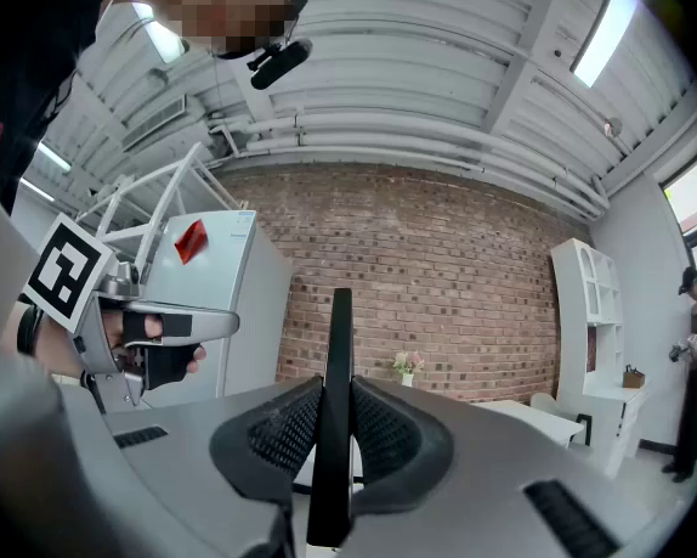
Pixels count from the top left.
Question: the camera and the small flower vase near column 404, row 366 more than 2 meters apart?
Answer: nope

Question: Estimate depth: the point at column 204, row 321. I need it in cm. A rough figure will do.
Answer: 14 centimeters

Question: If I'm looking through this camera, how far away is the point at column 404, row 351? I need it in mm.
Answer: 1071 millimeters

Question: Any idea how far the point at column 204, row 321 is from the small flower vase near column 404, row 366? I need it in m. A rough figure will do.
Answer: 1.00 meters

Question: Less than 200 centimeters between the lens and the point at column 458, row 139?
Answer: yep

